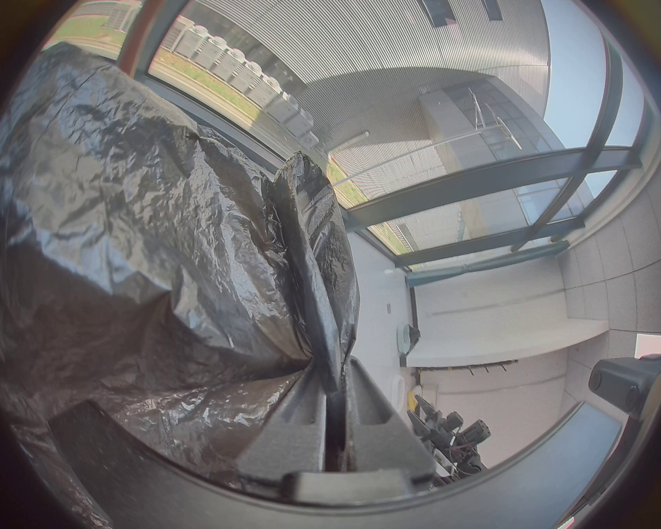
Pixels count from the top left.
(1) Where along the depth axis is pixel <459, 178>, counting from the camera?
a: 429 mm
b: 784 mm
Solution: b: 784 mm
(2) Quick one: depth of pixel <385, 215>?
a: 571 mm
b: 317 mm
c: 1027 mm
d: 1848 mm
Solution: c: 1027 mm
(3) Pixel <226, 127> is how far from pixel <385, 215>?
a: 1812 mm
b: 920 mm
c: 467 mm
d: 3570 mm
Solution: b: 920 mm
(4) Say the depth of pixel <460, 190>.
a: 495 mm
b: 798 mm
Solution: b: 798 mm
